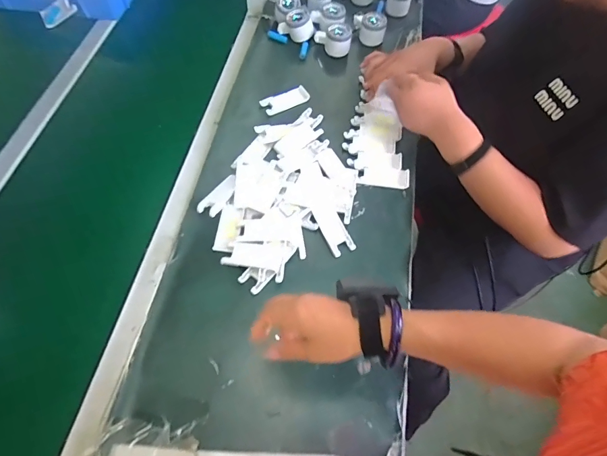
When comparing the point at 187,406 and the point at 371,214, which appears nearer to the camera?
the point at 187,406

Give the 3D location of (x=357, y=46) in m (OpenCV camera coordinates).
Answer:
(0.133, -0.443, 0.926)

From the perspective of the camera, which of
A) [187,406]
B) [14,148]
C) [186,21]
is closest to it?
[187,406]

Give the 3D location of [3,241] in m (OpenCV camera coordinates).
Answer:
(-0.538, 0.024, 0.677)

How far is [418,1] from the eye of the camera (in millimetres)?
1002

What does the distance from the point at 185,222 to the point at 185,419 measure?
0.312m

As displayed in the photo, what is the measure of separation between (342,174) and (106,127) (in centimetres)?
52.7

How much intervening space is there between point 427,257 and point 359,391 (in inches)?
15.21

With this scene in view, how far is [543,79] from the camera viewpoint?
64.8cm

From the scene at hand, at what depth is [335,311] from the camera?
1.301 ft

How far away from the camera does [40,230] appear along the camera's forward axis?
2.330 ft

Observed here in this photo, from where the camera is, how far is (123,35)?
95.9 cm

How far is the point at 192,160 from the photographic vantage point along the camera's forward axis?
2.391 feet

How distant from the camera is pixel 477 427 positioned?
1.088 meters

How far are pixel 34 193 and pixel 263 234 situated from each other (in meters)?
0.466

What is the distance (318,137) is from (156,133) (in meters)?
0.379

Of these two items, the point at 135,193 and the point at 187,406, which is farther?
the point at 135,193

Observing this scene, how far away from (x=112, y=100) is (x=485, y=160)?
78.5 centimetres

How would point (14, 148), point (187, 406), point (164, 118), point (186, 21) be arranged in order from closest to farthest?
point (187, 406) < point (14, 148) < point (164, 118) < point (186, 21)

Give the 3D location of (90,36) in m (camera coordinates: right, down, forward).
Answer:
(-0.512, -0.460, 0.909)

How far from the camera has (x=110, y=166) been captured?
0.803 meters

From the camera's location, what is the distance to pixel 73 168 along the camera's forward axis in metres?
0.770

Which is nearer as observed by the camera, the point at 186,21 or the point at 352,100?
the point at 352,100
